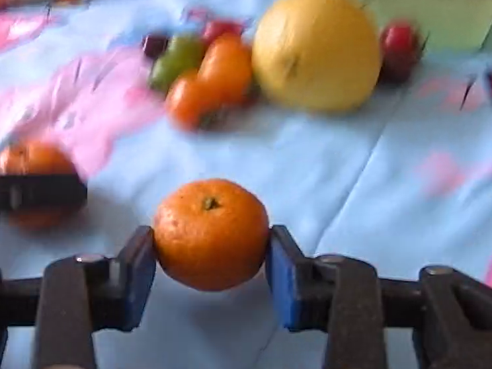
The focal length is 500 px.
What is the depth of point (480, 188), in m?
0.19
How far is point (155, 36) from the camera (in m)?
0.35
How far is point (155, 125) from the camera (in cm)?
27.4
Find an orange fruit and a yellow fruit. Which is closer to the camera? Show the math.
Orange fruit: at (211, 229), depth ≈ 13.1 cm
Yellow fruit: at (317, 55), depth ≈ 22.5 cm
Comparison: 13.1 < 22.5
Answer: orange fruit
